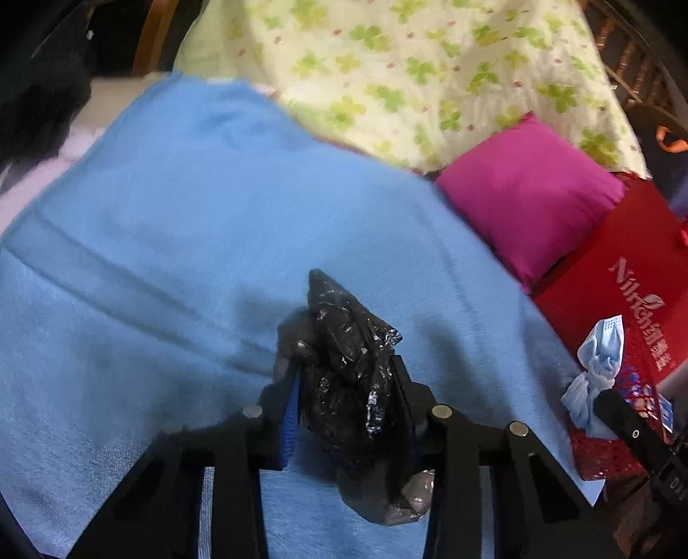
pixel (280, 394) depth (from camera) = 8.8 centimeters
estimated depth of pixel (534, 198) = 36.3 centimeters
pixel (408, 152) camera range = 66.3 centimeters
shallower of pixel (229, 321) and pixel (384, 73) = pixel (229, 321)
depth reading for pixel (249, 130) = 34.4 centimeters
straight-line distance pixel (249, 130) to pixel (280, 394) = 41.5 centimeters
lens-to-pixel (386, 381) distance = 9.9 centimeters
